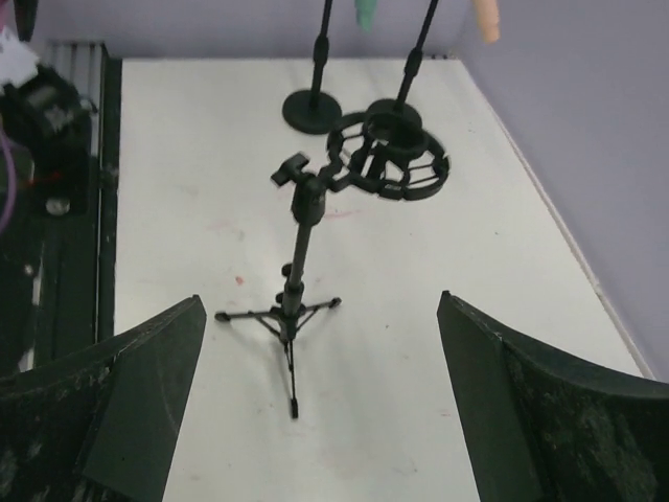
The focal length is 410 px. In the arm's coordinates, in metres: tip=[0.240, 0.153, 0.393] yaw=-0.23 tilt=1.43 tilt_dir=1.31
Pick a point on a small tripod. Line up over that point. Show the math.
Small tripod: at (307, 208)
Going straight down, the gripper lands at: (275, 445)
Offset right in the picture ~ 0.001 m
Offset up in the picture ~ 0.108 m
Picture right, in the arm's axes = (cos(yaw), sin(yaw)) = (cos(-0.23), sin(-0.23)) = (0.974, -0.228)
Picture up, in the arm's axes = (-sin(yaw), cos(yaw)) = (0.228, 0.974)
Move = offset right * picture right + offset up * picture up = 0.001 * (0.974, -0.228) + 0.108 * (0.228, 0.974) = (0.026, 0.105) m
New position = tip + move = (0.240, 0.153) + (0.026, 0.105) = (0.266, 0.258) m
Distance to move = sqrt(0.026**2 + 0.105**2) = 0.108 m
Lined up to begin with (within 0.02 m)? 0.108 >= 0.02, so no
